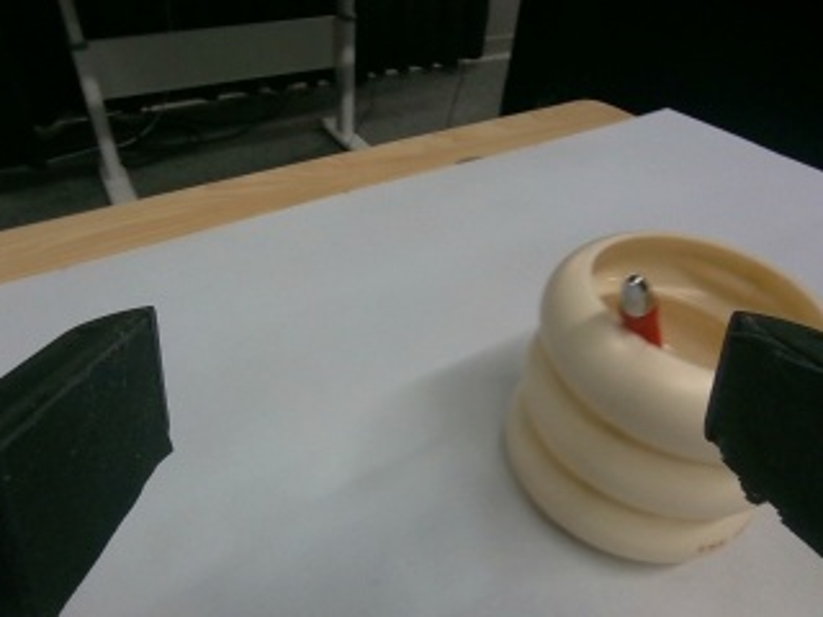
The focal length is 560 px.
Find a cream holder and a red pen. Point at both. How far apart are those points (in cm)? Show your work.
Cream holder: pixel (623, 474), depth ≈ 18.7 cm
Red pen: pixel (639, 307), depth ≈ 17.0 cm
Difference across the image ≈ 5.6 cm
Depth difference = 18.7 - 17.0 = 1.7 cm
Straight-line distance = √(difference across the image² + depth difference²) = √(5.6² + 1.7²) = 5.9 cm
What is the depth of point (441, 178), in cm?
45.9
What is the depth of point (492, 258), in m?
0.38
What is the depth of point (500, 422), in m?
0.27
